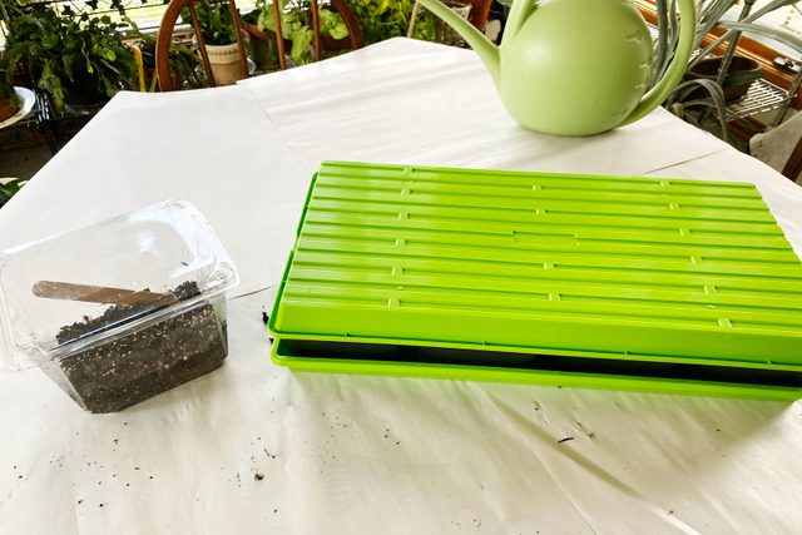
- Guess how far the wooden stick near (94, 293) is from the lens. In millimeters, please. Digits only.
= 549
